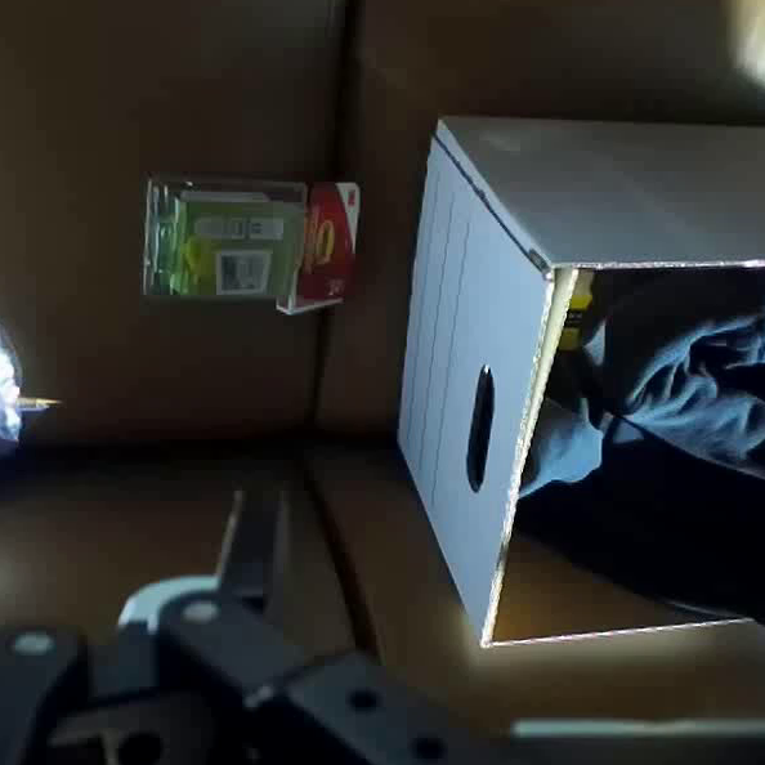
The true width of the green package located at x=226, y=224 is 122 millimeters.
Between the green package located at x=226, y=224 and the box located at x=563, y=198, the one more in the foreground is the box.
